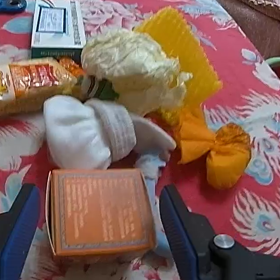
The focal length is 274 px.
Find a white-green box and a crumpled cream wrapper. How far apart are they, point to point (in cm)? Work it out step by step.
White-green box: pixel (58, 28), depth ≈ 24.3 cm
Crumpled cream wrapper: pixel (133, 61), depth ≈ 16.2 cm
Difference in the image plane ≈ 7.8 cm
Depth difference = 24.3 - 16.2 = 8.1 cm
Total distance = √(difference in the image plane² + depth difference²) = √(7.8² + 8.1²) = 11.2 cm
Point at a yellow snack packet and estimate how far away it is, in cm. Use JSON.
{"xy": [18, 88], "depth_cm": 19.0}
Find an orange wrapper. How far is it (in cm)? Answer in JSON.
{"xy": [222, 152], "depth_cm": 18.8}
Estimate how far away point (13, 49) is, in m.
0.24
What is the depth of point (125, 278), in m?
0.14
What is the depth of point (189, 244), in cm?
8.0
